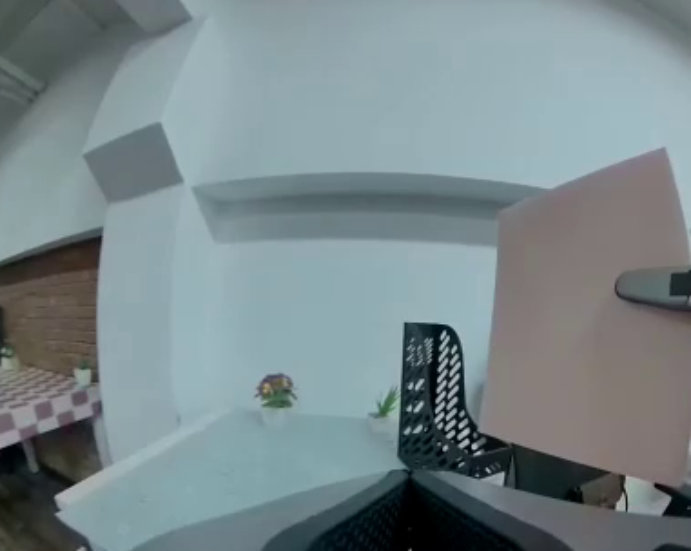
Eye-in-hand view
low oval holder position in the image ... Not in the image.
shallower of the folder and pixel x=354, y=365 ... The folder.
